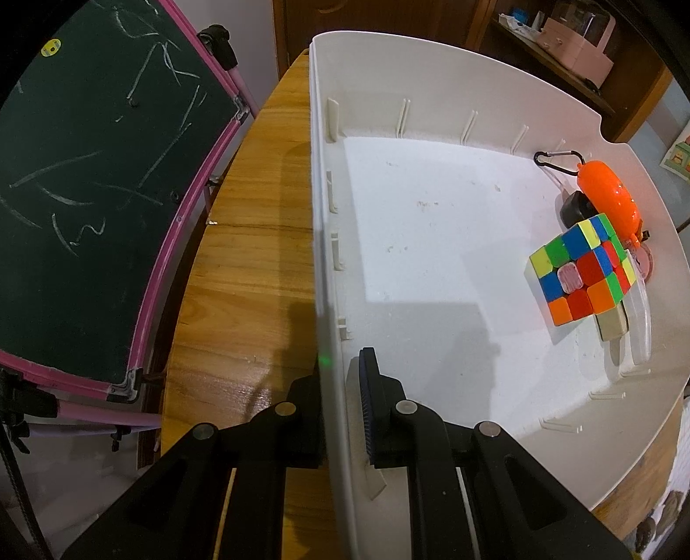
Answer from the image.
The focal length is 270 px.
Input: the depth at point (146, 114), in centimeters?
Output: around 22.1 cm
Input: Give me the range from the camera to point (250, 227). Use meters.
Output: around 0.159 m
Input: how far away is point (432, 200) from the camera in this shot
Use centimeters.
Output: around 17.0 cm
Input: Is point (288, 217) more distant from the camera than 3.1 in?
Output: yes
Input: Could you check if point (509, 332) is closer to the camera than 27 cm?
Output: yes
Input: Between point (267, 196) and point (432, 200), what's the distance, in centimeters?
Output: around 11.0 cm
